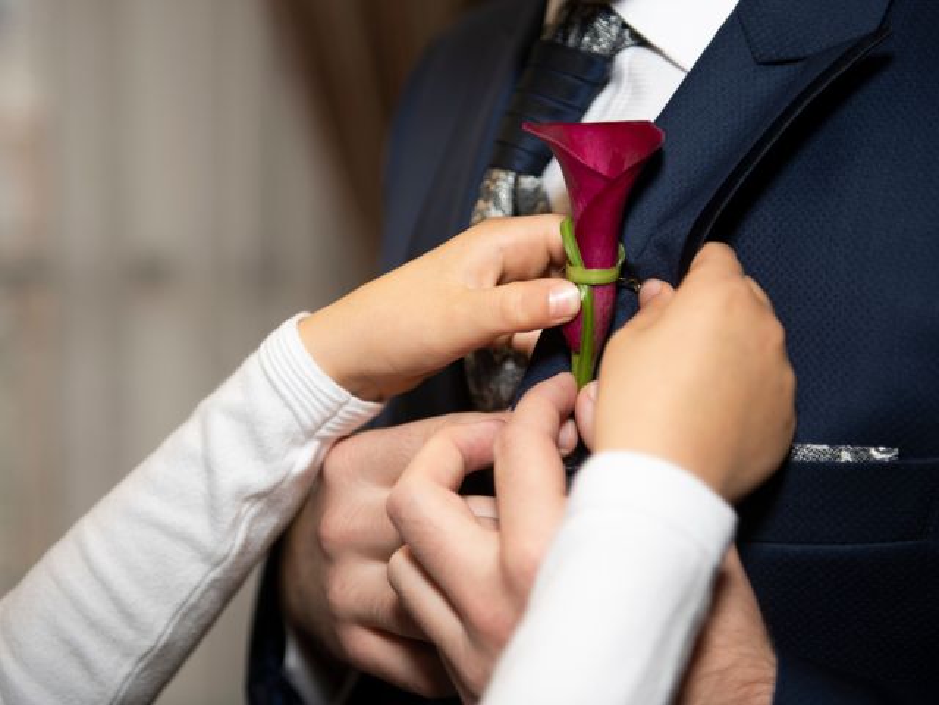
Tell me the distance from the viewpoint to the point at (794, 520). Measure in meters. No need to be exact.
about 0.64 m
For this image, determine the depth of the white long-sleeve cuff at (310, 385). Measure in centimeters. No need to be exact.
about 65 cm
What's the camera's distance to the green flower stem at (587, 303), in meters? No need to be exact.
about 0.62 m
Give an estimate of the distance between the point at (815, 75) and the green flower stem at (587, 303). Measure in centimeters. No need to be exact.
about 13 cm
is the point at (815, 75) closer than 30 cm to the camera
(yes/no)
no
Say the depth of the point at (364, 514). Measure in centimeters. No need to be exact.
about 69 cm
